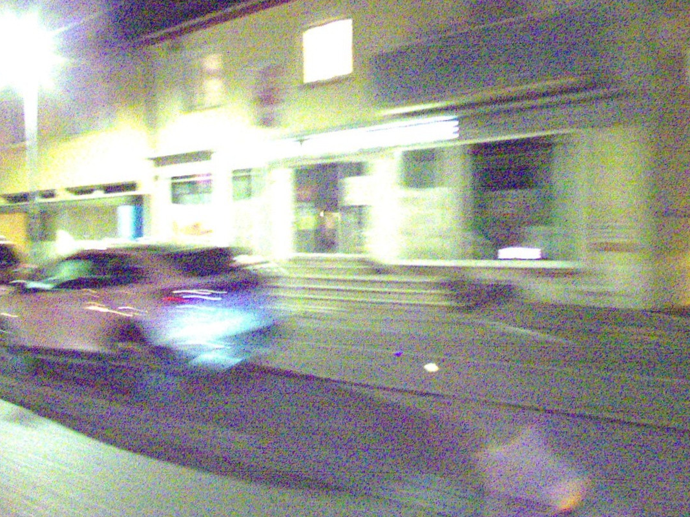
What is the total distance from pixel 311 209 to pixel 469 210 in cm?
378

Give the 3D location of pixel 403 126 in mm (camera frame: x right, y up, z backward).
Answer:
(1138, 2557, -13085)

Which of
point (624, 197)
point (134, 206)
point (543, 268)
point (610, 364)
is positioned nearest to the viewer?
point (610, 364)

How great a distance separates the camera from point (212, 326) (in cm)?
589

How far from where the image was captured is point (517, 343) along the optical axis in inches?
320

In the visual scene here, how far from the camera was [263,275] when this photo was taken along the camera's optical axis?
6.53 meters

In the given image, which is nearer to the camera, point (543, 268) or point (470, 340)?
point (470, 340)

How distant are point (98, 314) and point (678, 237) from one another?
12.2 meters

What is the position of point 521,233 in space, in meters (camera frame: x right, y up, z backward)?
(3.23, 0.44, -12.43)

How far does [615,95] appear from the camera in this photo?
36.2 ft

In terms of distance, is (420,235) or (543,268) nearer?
(543,268)

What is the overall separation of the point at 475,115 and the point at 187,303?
8099 millimetres

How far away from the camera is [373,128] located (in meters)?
13.5

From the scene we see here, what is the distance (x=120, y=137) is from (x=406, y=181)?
31.4ft

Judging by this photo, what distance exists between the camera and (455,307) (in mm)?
11031

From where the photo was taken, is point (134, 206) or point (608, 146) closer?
point (608, 146)

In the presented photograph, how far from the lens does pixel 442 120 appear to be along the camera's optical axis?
498 inches

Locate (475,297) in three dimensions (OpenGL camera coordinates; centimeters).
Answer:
(227, -66, -1176)

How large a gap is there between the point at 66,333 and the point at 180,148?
11148mm

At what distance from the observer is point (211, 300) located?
5.99 m

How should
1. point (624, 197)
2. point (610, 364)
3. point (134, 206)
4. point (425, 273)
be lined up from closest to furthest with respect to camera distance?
point (610, 364)
point (624, 197)
point (425, 273)
point (134, 206)

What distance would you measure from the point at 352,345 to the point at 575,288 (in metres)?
5.28

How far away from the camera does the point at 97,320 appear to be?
6323mm
